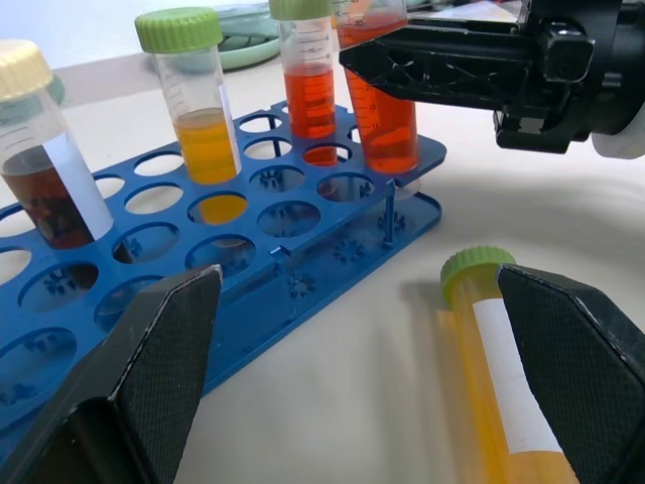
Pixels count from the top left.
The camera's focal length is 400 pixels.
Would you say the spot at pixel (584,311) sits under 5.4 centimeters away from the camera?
Nope
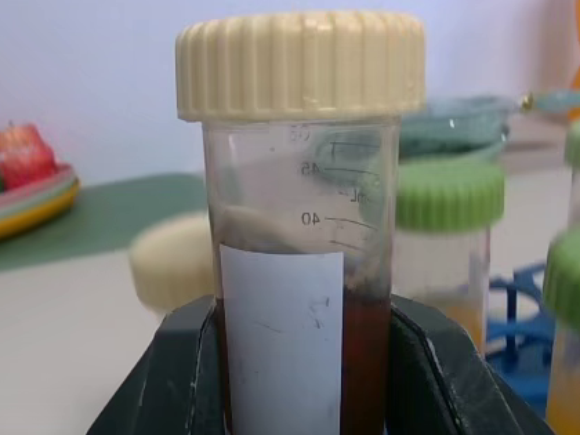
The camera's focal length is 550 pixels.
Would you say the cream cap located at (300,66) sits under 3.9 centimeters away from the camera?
Nope
